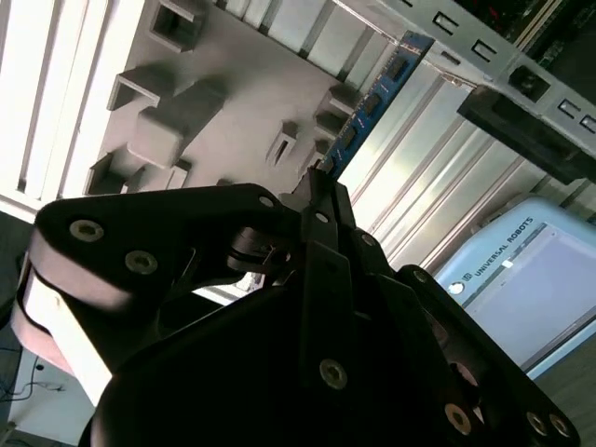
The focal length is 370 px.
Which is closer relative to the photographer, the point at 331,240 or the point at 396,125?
the point at 331,240

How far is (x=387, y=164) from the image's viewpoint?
0.372 meters

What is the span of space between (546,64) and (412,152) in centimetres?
12.9

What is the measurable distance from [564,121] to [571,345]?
1.404 feet

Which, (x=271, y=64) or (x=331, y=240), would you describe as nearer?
(x=331, y=240)

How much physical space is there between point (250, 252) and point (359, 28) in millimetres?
271

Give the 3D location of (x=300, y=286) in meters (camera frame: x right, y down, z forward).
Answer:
(0.001, 0.016, 0.088)

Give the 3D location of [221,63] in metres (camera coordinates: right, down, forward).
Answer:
(-0.067, -0.138, 0.323)

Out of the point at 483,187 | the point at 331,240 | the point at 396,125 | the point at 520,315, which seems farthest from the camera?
the point at 520,315

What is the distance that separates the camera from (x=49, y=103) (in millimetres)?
349

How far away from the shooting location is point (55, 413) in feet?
5.847

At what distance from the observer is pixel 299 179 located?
368 mm

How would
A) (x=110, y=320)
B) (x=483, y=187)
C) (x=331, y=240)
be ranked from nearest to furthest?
1. (x=110, y=320)
2. (x=331, y=240)
3. (x=483, y=187)

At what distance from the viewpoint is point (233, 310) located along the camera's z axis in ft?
0.258

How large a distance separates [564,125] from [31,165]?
0.459 m

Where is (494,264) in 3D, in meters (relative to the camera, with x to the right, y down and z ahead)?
(0.207, 0.045, 0.382)

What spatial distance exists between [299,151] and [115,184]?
0.190 m

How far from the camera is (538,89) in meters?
0.172

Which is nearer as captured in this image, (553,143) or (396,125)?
(553,143)

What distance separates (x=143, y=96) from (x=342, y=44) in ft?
0.606

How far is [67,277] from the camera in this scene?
0.230 ft

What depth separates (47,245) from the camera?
69 mm

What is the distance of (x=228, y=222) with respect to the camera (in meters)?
0.103
